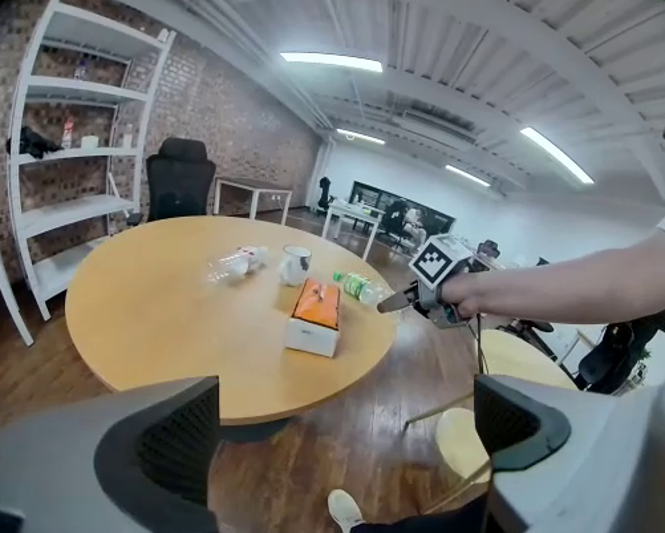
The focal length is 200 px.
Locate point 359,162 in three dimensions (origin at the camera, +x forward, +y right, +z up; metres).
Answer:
(5.657, 0.750, 3.127)

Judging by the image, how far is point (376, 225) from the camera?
9.263 ft

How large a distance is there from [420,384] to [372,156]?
5950mm

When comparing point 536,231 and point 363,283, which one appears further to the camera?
point 536,231

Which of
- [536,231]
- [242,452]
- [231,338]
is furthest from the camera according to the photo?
[536,231]

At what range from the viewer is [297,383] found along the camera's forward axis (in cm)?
28.5

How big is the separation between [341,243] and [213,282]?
3.49 m

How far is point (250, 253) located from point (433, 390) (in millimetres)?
1428

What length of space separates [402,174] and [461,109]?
335.6 cm

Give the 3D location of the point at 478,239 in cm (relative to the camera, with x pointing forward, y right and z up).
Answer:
(524.5, 447.2, 88.4)

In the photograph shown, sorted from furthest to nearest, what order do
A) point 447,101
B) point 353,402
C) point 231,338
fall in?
point 447,101 → point 353,402 → point 231,338

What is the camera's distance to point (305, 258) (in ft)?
1.69

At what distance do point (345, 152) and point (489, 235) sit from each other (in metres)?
4.88

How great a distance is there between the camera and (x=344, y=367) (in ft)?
1.10

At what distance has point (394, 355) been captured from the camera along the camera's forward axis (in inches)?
55.73

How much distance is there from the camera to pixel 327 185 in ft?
18.09

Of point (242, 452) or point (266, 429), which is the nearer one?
point (242, 452)

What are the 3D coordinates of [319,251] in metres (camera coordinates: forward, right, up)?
(0.863, -0.058, 0.063)

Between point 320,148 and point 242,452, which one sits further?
point 320,148

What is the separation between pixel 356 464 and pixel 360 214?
107.19 inches

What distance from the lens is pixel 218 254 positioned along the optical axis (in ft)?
1.98

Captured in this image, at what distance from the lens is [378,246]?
456.0 centimetres

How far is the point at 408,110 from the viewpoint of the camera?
2.95m
